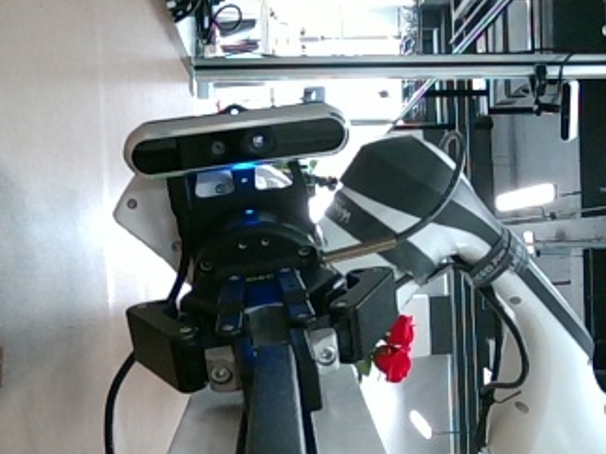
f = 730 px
**Pixel (119, 143) or the handle at (280, 439), which one's closer?**
the handle at (280, 439)

**At what distance from the camera does pixel (74, 368) appear? Roughly is fine.**
22 inches

**How far is pixel (177, 55) from me, looking through this camera? Roughly is fine.**
51 inches

